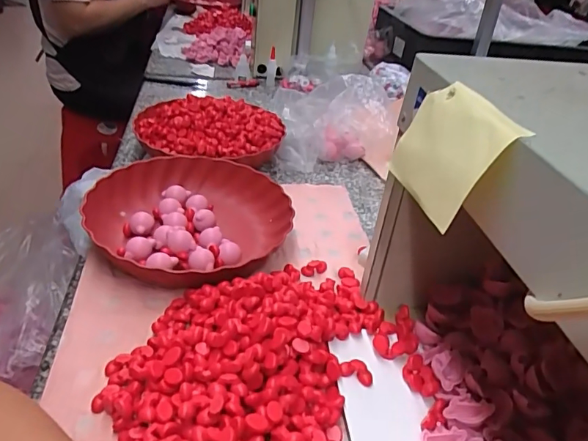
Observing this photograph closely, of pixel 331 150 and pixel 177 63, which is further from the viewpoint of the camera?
pixel 177 63

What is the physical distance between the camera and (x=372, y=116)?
2.512ft

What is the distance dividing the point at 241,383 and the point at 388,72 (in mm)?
888

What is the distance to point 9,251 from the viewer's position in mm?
1203

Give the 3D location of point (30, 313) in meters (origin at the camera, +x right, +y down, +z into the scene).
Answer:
(-0.603, 0.212, 1.063)

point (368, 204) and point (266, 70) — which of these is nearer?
point (368, 204)

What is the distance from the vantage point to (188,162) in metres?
0.683

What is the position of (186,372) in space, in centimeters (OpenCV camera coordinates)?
(-9.0, 12.8, 39.1)

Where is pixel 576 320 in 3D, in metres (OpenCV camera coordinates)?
(0.115, 0.041, 0.189)

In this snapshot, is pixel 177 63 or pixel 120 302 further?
pixel 177 63

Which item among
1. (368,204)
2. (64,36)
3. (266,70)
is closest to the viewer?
(368,204)

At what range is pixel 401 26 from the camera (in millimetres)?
1321

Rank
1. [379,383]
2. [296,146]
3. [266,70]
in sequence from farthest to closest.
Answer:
[266,70], [296,146], [379,383]

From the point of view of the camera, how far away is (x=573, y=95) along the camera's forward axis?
0.333m

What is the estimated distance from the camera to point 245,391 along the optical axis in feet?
1.245

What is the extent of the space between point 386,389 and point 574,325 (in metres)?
0.254

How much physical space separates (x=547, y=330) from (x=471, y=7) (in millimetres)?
946

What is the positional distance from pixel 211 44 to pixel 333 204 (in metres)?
0.816

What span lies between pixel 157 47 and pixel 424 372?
1.229m

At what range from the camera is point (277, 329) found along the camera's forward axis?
41.5 cm

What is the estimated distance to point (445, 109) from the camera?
0.302 metres

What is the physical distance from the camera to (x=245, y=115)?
77.8cm

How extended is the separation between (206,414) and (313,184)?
0.458m
